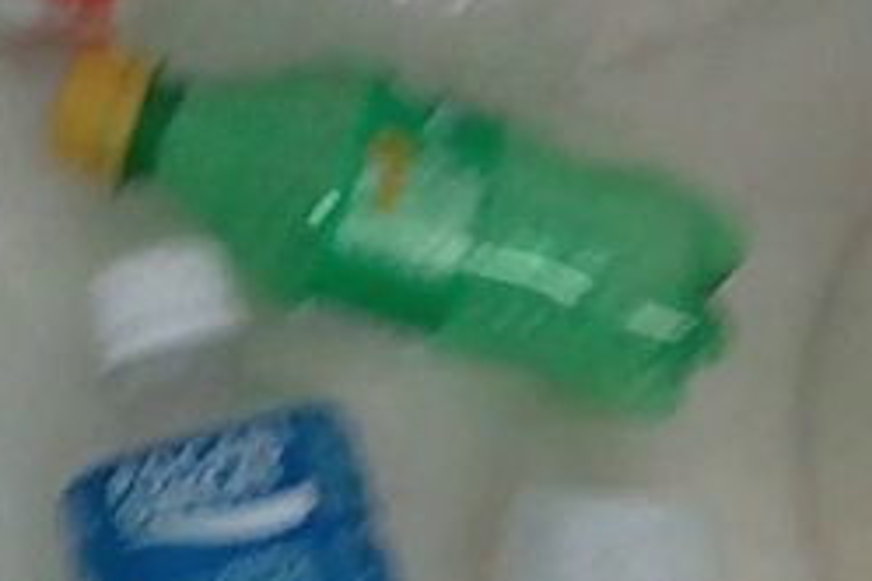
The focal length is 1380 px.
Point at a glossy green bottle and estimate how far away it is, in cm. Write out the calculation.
Pixel: (460, 229)
Endpoints: (57, 98), (722, 315)
Apparent size = sqrt((722 - 57)**2 + (315 - 98)**2) = 700 px
True size ~ 15.9 cm
Depth = focal length * true size / apparent size = 1380 * 15.9 / 700 = 31.3 cm
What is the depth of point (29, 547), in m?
0.31
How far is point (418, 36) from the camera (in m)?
0.37
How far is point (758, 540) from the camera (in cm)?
38.1
